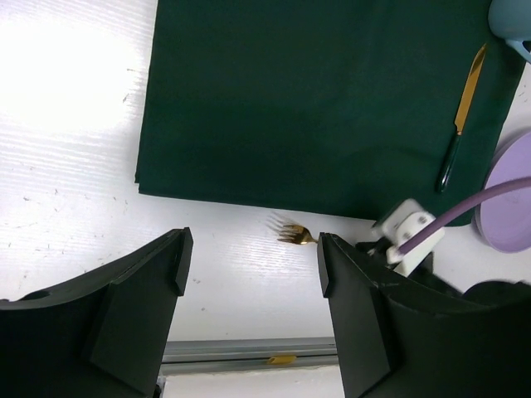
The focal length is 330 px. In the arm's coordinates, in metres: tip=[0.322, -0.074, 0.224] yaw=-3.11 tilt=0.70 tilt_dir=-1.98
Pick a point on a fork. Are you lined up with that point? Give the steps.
Fork: pixel (291, 234)
Going straight down, the gripper lands at: (194, 170)
Offset right in the image ~ 0.117 m
Offset up in the image ~ -0.088 m
Image right, in the arm's axes = (cos(yaw), sin(yaw)) = (cos(-3.11), sin(-3.11)) = (-1.000, -0.032)
Image up, in the arm's axes = (-sin(yaw), cos(yaw)) = (0.032, -1.000)
Move = offset right * image right + offset up * image up = 0.117 * (-1.000, -0.032) + (-0.088) * (0.032, -1.000) = (-0.120, 0.084) m
New position = tip + move = (0.322, -0.074) + (-0.120, 0.084) = (0.202, 0.010) m
Distance to move = sqrt((-0.120)**2 + 0.084**2) = 0.146 m
Lined up (within 0.02 m)? 0.146 >= 0.02, so no
